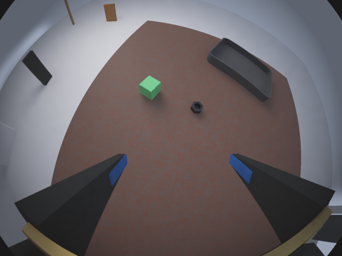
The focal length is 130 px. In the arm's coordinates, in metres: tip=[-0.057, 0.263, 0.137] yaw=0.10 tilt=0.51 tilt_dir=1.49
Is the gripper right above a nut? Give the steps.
Nut: at (197, 104)
Where the gripper would land: (166, 165)
Offset right in the picture ≈ 0.072 m
Offset up in the picture ≈ 0.138 m
Picture right, in the arm's axes = (cos(yaw), sin(yaw)) = (cos(0.10), sin(0.10)) = (0.995, 0.100)
Picture up, in the arm's axes = (-sin(yaw), cos(yaw)) = (-0.100, 0.995)
Move = offset right · picture right + offset up · picture up = 0.072 · (0.995, 0.100) + 0.138 · (-0.100, 0.995) = (0.058, 0.145) m
Target = tip + move = (-0.057, 0.263) + (0.058, 0.145) = (0.001, 0.408) m
Length of the move = √(0.058² + 0.145²) = 0.156 m
Lined up (within 0.02 m)? 0.156 ≥ 0.02, so no
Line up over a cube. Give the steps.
Cube: at (150, 87)
Where the gripper would land: (166, 165)
Offset right in the picture ≈ -0.041 m
Offset up in the picture ≈ 0.159 m
Picture right, in the arm's axes = (cos(yaw), sin(yaw)) = (cos(0.10), sin(0.10)) = (0.995, 0.100)
Picture up, in the arm's axes = (-sin(yaw), cos(yaw)) = (-0.100, 0.995)
Move = offset right · picture right + offset up · picture up = -0.041 · (0.995, 0.100) + 0.159 · (-0.100, 0.995) = (-0.057, 0.154) m
Target = tip + move = (-0.057, 0.263) + (-0.057, 0.154) = (-0.114, 0.417) m
Length of the move = √((-0.057)² + 0.154²) = 0.164 m
Lined up already (within 0.02 m)? 0.164 ≥ 0.02, so no
